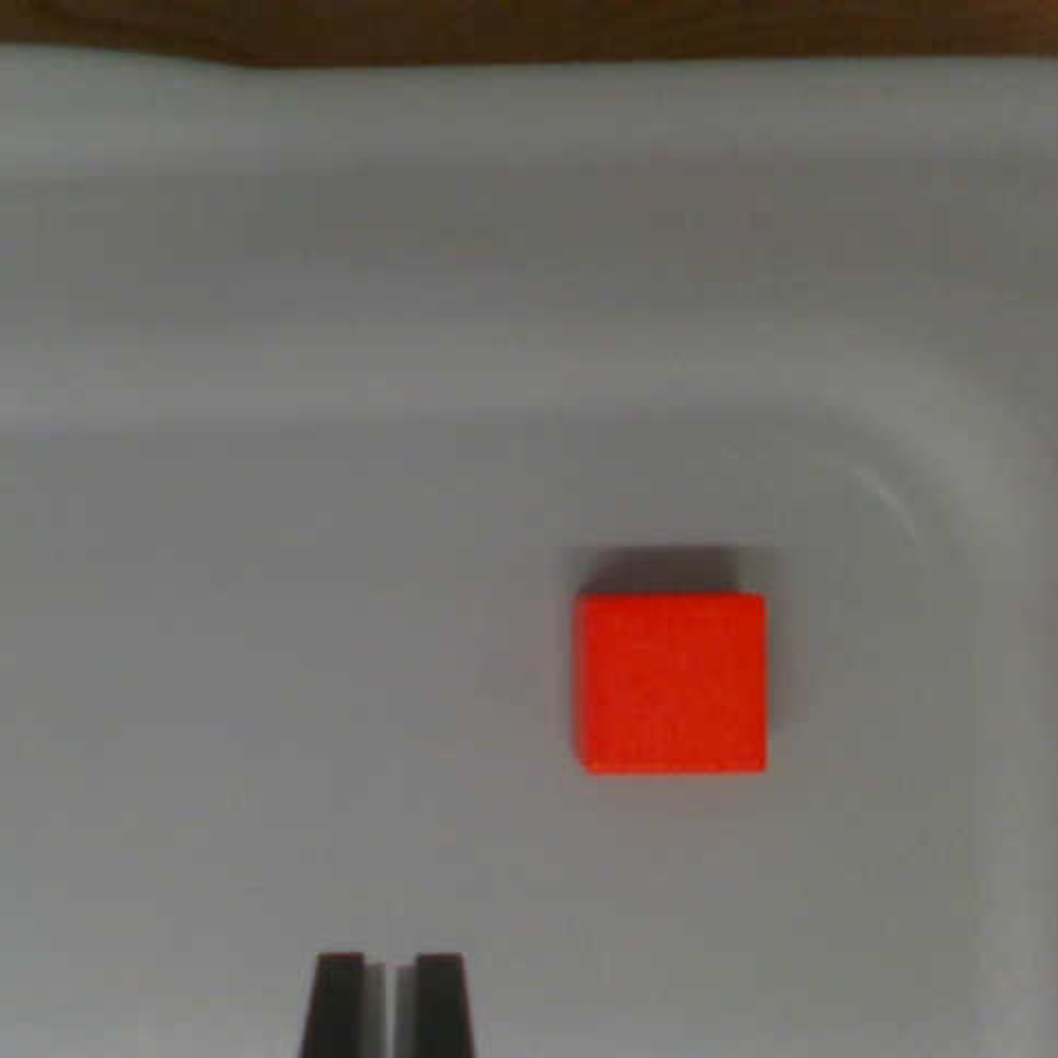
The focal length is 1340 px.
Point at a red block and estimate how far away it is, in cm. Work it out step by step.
Location: (673, 666)
Endpoints: (576, 683), (763, 683)
Size in pixels = 763 - 576 = 187 px
Physical size ≈ 4.6 cm
Distance = focal length × physical size / size in pixels = 1340 × 4.6 / 187 = 33.0 cm
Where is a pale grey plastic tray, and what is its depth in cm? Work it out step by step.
Location: (173, 430)
Endpoints: (385, 73), (385, 962)
Size in pixels = 962 - 73 = 889 px
Physical size ≈ 23.0 cm
Distance = focal length × physical size / size in pixels = 1340 × 23.0 / 889 = 34.7 cm
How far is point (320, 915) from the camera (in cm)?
35.1
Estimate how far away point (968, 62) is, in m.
0.354
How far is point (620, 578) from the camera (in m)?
0.354
